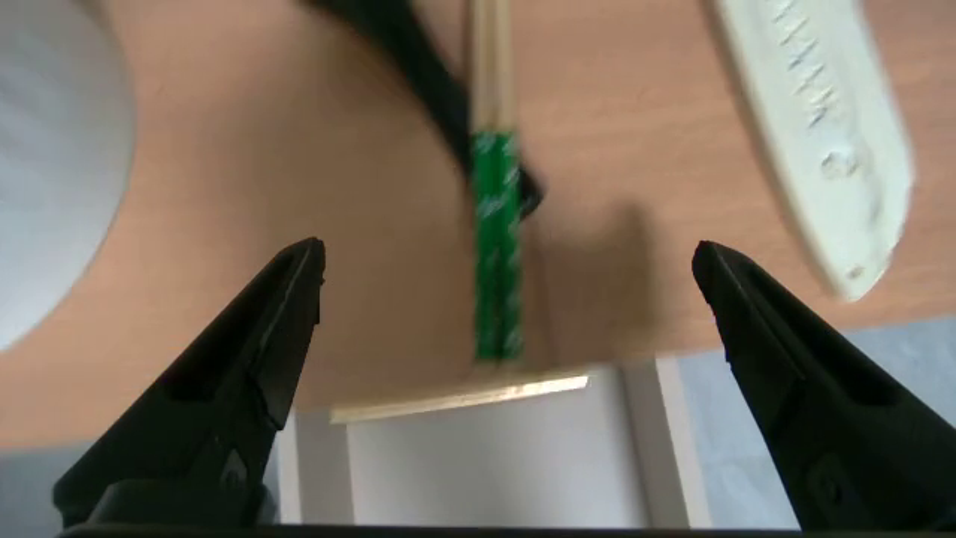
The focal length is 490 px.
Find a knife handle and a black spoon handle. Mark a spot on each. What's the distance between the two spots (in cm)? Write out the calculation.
Knife handle: pixel (819, 133), depth ≈ 18.2 cm
Black spoon handle: pixel (405, 70), depth ≈ 19.6 cm
Offset in the image plane ≈ 16.0 cm
Depth offset = 19.6 − 18.2 = 1.4 cm
Straight-line distance = √(offset in the image plane² + depth offset²) = √(16.0² + 1.4²) = 16.1 cm
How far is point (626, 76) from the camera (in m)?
0.20
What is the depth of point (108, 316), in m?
0.19
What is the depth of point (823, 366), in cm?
8.2
